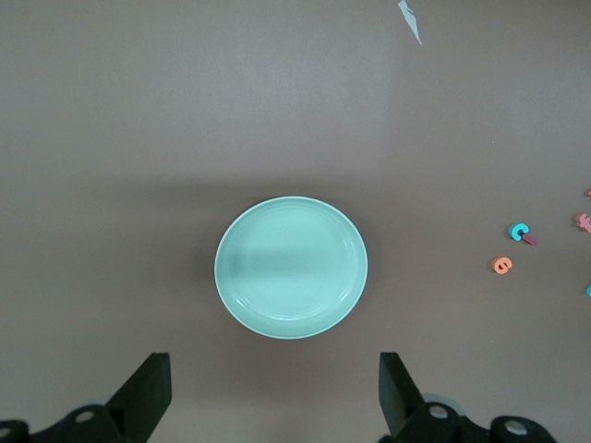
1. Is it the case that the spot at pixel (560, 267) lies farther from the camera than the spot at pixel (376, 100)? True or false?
true
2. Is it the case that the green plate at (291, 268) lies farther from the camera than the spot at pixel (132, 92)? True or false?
true
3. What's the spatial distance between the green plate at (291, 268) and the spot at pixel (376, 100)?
roughly 0.240 m
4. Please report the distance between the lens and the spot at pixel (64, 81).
roughly 0.403 m
